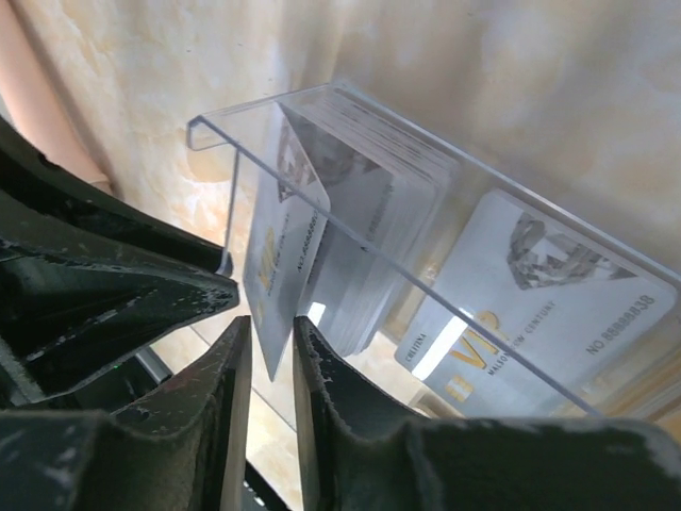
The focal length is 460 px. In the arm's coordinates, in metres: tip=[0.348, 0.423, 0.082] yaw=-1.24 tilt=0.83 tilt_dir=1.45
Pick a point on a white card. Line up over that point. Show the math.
White card: pixel (564, 298)
Going straight down, the gripper lands at: (304, 301)
Gap right in the image ≈ 0.068 m
Gap up in the image ≈ 0.018 m
Image right, in the arm's axes = (cos(yaw), sin(yaw)) = (cos(-1.24), sin(-1.24)) = (0.325, -0.946)
Image up, in the arm's axes = (-sin(yaw), cos(yaw)) = (0.946, 0.325)
Move = gap right × image right + gap up × image up = 0.068 × (0.325, -0.946) + 0.018 × (0.946, 0.325) = (0.039, -0.058) m
Goal = tip + move = (0.348, 0.423) + (0.039, -0.058) = (0.387, 0.365) m
Length of the move = √(0.039² + (-0.058)²) = 0.070 m
Already lined up (within 0.02 m)? 0.070 ≥ 0.02, so no
